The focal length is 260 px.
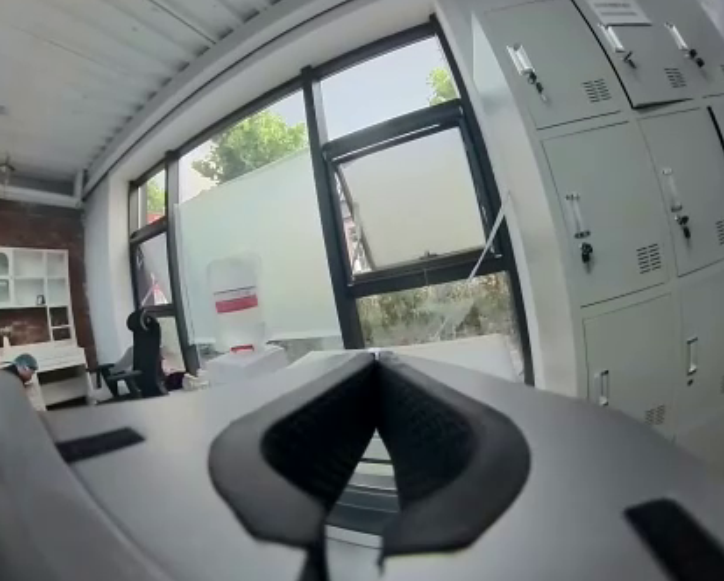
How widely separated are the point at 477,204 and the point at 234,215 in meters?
1.789

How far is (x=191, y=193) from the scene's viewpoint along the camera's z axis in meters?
2.141

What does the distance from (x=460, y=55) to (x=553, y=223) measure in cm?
103.6

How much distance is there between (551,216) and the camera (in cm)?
52.4

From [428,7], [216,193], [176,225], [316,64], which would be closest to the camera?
[428,7]

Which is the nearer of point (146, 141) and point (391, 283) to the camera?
point (391, 283)

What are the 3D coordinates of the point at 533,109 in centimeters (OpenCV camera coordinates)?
(43.5, -43.0, 48.2)

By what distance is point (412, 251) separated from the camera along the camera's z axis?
1570 millimetres

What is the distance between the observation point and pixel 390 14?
1040 millimetres

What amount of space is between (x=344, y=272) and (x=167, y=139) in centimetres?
217.4

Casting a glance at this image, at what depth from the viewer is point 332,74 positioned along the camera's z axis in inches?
57.08

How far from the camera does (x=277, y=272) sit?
1.842 meters

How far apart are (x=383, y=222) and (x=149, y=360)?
2074mm

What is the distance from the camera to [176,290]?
2247 millimetres

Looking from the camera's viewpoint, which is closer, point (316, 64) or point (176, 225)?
point (316, 64)

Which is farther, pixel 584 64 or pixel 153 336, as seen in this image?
pixel 153 336

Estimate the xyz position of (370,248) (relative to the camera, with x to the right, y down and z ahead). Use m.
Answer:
(0.055, -0.263, 1.662)

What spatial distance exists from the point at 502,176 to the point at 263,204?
1.588m

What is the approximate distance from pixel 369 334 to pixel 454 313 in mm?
533

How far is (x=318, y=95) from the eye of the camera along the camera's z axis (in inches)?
58.18

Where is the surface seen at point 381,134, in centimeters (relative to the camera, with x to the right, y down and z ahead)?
(10.7, -88.7, 133.7)

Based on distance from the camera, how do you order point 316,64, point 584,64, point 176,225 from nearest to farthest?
1. point 584,64
2. point 316,64
3. point 176,225

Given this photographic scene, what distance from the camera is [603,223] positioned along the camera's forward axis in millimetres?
476
